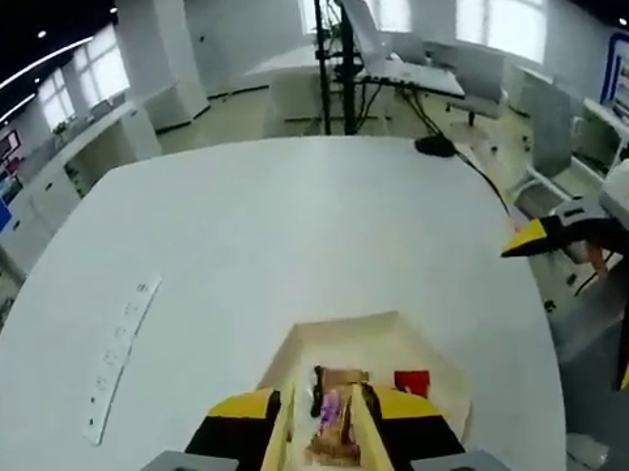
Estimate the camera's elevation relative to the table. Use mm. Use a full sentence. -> The camera is 285 millimeters above the table.
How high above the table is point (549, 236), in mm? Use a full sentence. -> Measured up from the table, point (549, 236) is at 144 millimeters.
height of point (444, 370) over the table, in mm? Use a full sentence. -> Measured up from the table, point (444, 370) is at 20 millimeters.
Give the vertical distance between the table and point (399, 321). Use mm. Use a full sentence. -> Point (399, 321) is 25 millimeters above the table.
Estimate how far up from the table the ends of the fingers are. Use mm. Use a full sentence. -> The tool tip's height over the table is 157 millimeters.
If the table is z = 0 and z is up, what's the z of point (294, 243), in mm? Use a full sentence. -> Relative to the table, the height of point (294, 243) is 0 millimeters.
